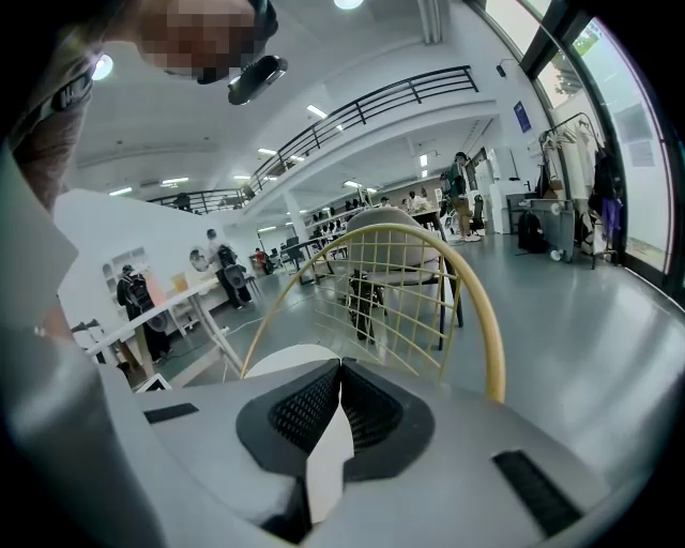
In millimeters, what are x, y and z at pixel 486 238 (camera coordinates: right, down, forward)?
(2673, -771, 2470)

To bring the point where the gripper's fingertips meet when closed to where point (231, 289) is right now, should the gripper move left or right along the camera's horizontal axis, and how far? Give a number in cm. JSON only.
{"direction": "left", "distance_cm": 209.4}

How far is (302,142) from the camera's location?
3.434 metres

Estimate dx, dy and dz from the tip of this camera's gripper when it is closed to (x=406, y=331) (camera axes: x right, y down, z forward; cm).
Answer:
(42.6, 30.9, 94.8)

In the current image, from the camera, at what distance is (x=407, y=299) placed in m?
1.441

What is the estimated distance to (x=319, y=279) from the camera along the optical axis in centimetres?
286.6

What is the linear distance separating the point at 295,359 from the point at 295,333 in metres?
1.091

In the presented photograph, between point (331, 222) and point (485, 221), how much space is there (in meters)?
3.901

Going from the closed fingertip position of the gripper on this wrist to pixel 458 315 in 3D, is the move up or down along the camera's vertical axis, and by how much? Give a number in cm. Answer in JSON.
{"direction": "down", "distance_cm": 16.7}

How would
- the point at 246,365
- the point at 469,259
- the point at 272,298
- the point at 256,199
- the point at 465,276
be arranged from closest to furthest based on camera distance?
1. the point at 465,276
2. the point at 246,365
3. the point at 469,259
4. the point at 272,298
5. the point at 256,199

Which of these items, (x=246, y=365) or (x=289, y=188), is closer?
(x=246, y=365)

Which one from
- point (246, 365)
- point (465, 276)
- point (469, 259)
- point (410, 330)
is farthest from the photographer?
point (469, 259)

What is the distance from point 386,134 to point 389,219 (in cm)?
320.5

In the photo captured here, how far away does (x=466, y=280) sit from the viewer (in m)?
0.123

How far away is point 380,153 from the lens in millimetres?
3479

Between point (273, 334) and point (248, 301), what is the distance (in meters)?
1.861

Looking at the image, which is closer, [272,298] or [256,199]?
[272,298]

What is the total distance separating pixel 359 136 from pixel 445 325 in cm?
350.2

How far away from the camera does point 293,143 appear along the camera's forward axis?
3.491 metres

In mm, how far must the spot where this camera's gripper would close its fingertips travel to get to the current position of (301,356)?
381

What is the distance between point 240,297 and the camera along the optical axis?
2.806m

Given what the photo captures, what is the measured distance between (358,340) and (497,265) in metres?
1.729

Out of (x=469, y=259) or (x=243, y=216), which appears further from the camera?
(x=243, y=216)

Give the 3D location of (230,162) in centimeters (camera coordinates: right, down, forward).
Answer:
(-433.4, -441.7, 461.8)

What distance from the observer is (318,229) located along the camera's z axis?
4.539 m

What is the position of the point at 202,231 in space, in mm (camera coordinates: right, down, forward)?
(-3261, -1079, 2952)

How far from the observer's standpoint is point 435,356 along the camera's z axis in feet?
2.551
